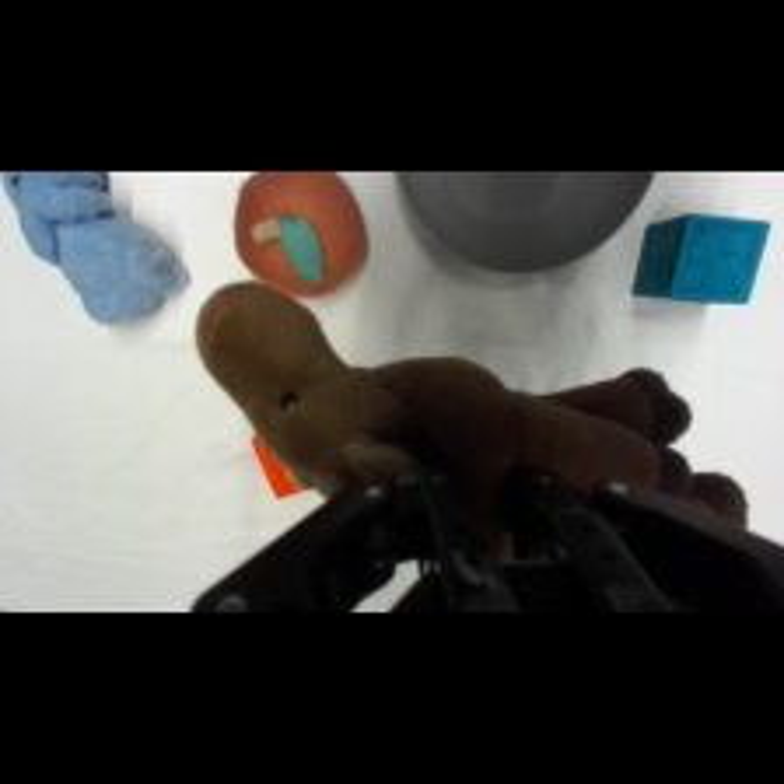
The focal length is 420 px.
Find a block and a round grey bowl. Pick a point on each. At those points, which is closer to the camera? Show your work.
Block: pixel (691, 257), depth: about 30.0 cm
Round grey bowl: pixel (502, 222), depth: about 34.5 cm
Depths: 30.0 < 34.5
Answer: block
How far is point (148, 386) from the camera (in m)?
0.397
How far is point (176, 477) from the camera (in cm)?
41.5
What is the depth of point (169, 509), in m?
0.423
